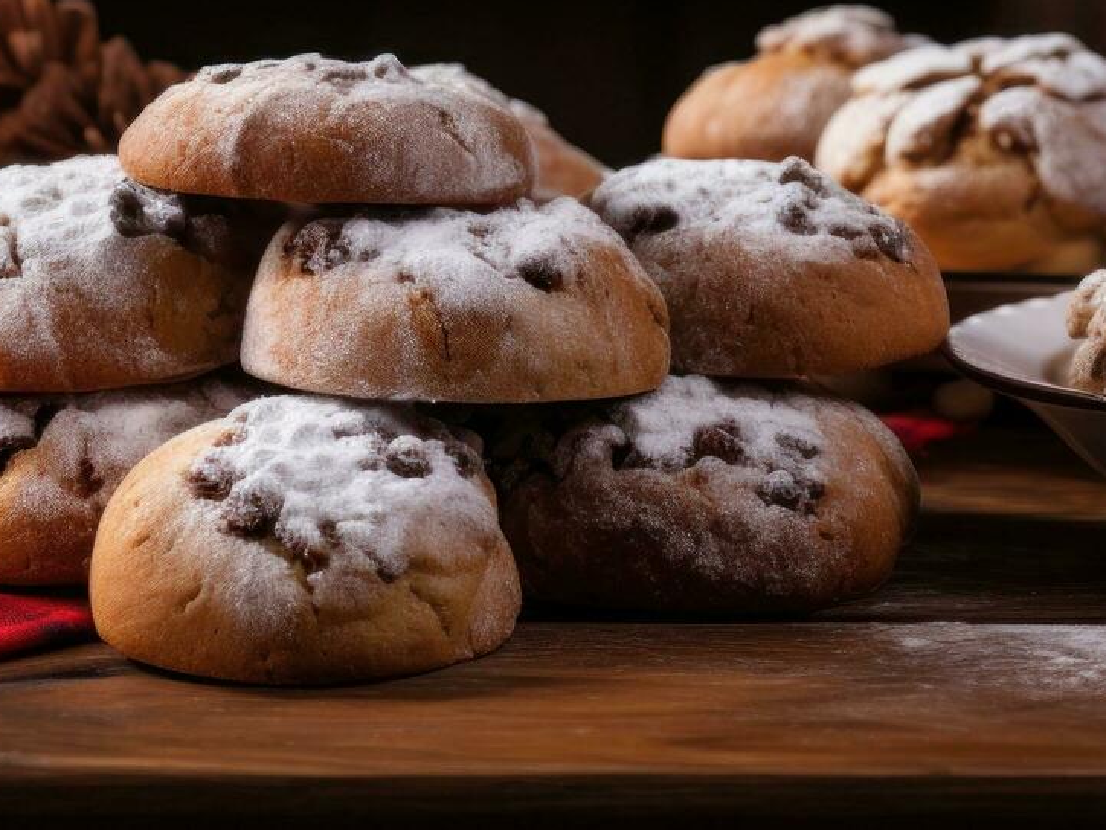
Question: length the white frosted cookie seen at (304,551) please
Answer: 3.0 inches

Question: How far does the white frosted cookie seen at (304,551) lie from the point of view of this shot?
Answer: 30.2 inches

